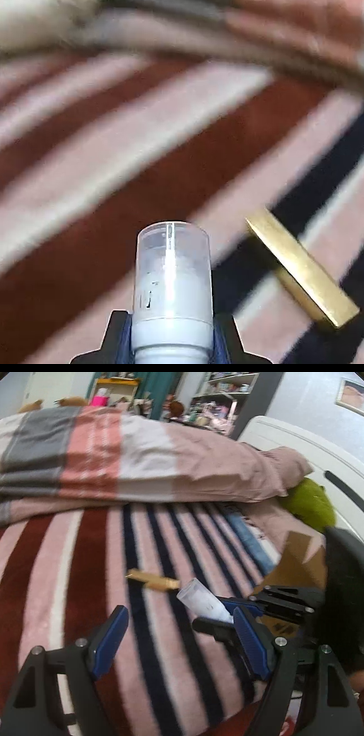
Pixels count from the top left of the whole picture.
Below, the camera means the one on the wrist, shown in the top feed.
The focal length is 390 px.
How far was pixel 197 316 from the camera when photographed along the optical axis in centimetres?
10.3

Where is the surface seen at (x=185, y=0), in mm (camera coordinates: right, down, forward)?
(6, -224, 442)

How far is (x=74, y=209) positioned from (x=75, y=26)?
0.342 metres

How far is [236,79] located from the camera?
1.344 feet

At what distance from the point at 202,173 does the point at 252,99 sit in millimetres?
122

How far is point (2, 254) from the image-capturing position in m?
0.247

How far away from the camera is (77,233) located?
257 millimetres

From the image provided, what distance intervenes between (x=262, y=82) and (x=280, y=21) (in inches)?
2.93

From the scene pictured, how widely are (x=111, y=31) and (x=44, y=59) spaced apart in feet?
0.360

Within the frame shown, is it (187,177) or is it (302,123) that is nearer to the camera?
(187,177)

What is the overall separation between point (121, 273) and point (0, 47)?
0.458 m

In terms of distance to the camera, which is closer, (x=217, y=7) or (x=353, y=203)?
(x=353, y=203)

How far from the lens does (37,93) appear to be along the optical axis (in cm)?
43.1

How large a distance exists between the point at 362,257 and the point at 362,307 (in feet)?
0.123

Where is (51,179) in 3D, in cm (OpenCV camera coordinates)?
(-10.6, -0.3, 30.4)

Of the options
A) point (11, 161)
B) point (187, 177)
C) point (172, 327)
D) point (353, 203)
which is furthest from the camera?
point (11, 161)

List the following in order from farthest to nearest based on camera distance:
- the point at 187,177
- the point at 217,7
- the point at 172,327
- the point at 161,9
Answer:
the point at 161,9
the point at 217,7
the point at 187,177
the point at 172,327

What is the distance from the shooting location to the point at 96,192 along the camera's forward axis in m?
0.287

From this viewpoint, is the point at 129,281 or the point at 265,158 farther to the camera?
the point at 265,158

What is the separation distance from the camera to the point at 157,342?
9.8cm

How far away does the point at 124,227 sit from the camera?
25.8cm

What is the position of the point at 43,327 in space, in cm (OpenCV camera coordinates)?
(-7.9, 8.2, 20.1)

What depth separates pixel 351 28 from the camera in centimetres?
35.0
